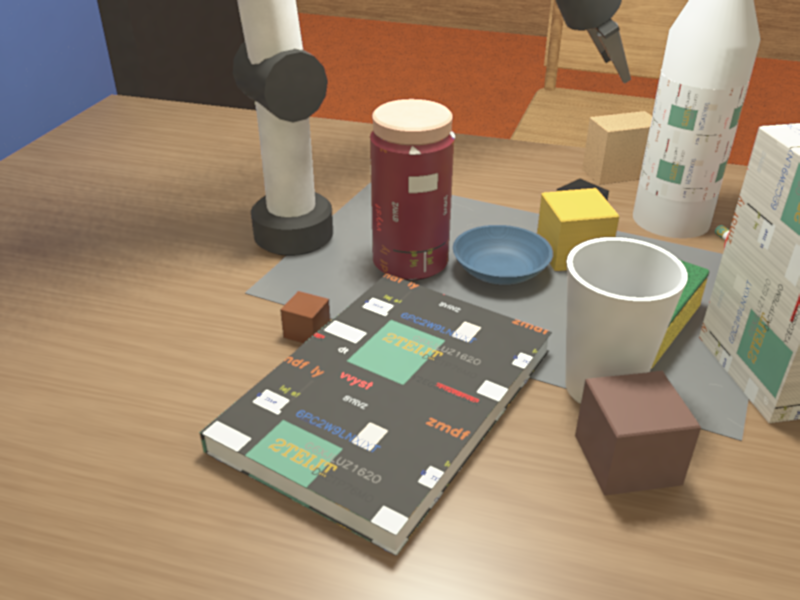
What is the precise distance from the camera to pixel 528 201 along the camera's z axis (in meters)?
0.815

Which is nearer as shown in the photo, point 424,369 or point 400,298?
point 424,369

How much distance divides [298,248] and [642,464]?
374 mm

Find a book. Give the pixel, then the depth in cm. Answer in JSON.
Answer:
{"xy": [380, 407], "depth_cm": 52.4}

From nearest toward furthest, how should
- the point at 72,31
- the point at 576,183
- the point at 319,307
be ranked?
the point at 319,307
the point at 576,183
the point at 72,31

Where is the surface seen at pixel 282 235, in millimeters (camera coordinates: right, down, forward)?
(-108, -59, 705)

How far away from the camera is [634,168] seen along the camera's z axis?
2.777ft

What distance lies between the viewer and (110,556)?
45.0 cm

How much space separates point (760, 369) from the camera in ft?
1.780

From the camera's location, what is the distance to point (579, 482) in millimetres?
497

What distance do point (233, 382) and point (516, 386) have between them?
21.1cm

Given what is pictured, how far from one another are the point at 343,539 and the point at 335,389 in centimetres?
11.4

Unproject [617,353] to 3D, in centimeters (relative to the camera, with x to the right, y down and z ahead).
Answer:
(14.5, 3.6, 51.1)

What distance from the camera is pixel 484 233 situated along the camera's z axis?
72.1cm

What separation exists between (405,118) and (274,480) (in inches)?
12.00

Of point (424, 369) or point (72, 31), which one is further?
point (72, 31)

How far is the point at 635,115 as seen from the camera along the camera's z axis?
846 millimetres

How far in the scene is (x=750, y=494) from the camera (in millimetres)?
489
